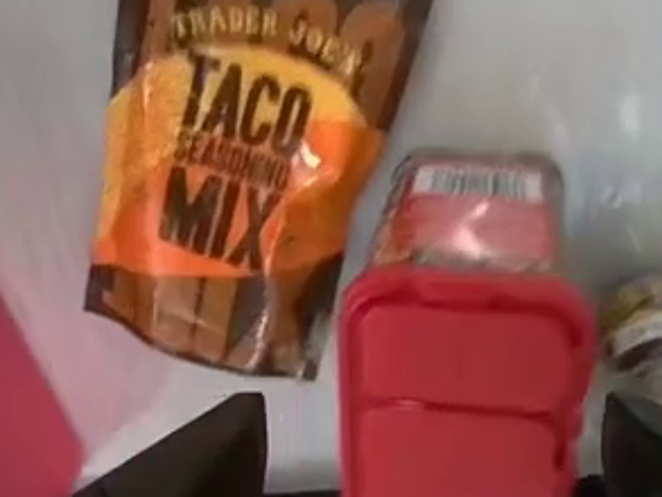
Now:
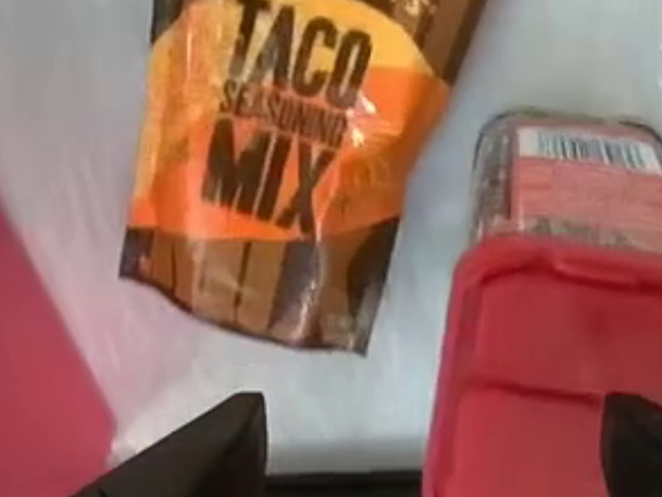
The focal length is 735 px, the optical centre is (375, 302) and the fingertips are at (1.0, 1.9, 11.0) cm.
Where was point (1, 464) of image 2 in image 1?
out of view
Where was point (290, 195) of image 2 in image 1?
[240, 235]
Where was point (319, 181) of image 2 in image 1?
[266, 222]
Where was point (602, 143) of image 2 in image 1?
[491, 177]
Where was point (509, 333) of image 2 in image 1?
[388, 355]
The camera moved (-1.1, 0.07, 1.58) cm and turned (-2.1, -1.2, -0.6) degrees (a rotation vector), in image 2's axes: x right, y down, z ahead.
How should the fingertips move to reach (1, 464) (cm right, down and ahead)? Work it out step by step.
Same point in image 1: out of view, so can't triangulate
Depth ≈ 20.9 cm
Right of the camera ≈ -10.8 cm
Down from the camera ≈ 4.7 cm
From the fingertips = (right, down, depth) − fingertips = (-10.8, 4.7, 20.9) − (1.0, 1.9, 11.0) = (-11.8, 2.8, 9.9) cm
If I closed now, would that point be between the fingertips? no
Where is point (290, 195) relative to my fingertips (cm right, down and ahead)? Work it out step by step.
Same point in image 1: (240, 235)
Lens distortion: small
With the camera's turn undone = (240, 235) rotated by (2.1, 1.2, 0.6) degrees = (256, 207)
Parallax in x = 256 − 290 = -34 px
Pixels from centre = 256 − 375 = -119 px
Depth = (focal length × move right − pixels from centre × move ahead) / parallax = (735 × (-1.1) − (-119) × 1.58) / (-34) = (-808.5 − (-188.02)) / (-34) = -620.48 / (-34) = 18.2 cm
Right of the camera = (x − centre x) × depth / focal length = (290 − 375) × 18.2 / 735 = -2.1 cm
Down from the camera = (y − centre y) × depth / focal length = (195 − 302) × 18.2 / 735 = -2.6 cm
From the fingertips = (right, down, depth) − fingertips = (-2.1, -2.6, 18.2) − (1.0, 1.9, 11.0) = (-3.1, -4.5, 7.2) cm
If I closed now, would that point be between the fingertips? no
